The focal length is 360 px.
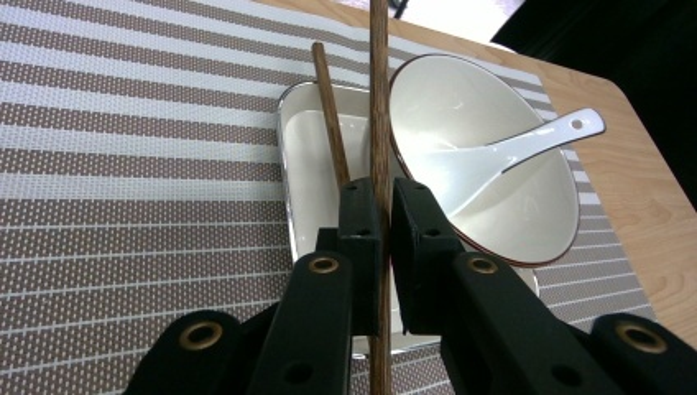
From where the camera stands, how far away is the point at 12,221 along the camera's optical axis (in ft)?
0.439

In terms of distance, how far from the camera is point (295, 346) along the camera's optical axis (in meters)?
0.052

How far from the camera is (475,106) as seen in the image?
20.6 cm

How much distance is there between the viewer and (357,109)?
0.226m

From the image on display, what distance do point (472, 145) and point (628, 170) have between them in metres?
0.265

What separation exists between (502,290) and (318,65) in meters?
0.176

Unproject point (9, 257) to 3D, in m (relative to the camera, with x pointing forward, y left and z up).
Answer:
(0.129, 0.123, -0.022)

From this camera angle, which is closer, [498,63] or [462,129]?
[462,129]

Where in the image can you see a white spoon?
(526, 144)

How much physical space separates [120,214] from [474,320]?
14.8 centimetres

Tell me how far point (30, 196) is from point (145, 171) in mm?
41

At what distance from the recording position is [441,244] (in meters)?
0.077

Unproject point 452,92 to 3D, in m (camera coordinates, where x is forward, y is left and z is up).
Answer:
(0.200, -0.058, 0.059)

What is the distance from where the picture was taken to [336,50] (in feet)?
0.827

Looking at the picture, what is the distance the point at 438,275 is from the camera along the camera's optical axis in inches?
3.09

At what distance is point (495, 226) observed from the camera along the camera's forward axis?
21.0 centimetres

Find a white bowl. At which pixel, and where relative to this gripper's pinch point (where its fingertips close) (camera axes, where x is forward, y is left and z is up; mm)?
(493, 190), offset (97, -76, 12)

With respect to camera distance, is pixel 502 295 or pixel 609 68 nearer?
pixel 502 295

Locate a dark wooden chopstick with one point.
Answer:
[378, 99]

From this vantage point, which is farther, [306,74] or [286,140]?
[306,74]

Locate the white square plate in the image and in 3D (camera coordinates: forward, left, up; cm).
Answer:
(304, 173), at (19.6, 2.4, 1.3)
